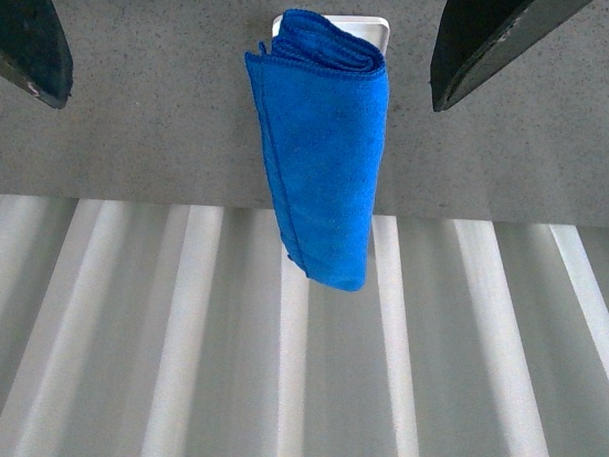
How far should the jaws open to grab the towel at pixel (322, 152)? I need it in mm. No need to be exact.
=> 97
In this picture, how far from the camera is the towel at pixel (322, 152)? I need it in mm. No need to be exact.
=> 336
